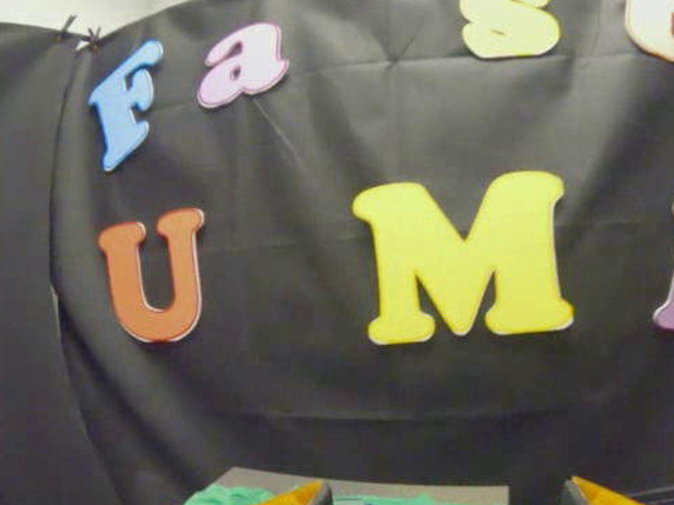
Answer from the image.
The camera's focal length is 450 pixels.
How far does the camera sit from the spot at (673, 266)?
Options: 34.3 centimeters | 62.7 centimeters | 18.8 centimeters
62.7 centimeters
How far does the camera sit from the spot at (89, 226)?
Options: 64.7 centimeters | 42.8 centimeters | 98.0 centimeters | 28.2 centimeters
98.0 centimeters
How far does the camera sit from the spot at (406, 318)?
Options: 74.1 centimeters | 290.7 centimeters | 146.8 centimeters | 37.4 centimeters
74.1 centimeters
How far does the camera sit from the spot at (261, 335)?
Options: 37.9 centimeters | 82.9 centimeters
82.9 centimeters
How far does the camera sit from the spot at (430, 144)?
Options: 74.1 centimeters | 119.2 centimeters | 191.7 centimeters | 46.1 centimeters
74.1 centimeters
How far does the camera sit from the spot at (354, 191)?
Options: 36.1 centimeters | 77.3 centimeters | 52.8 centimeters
77.3 centimeters
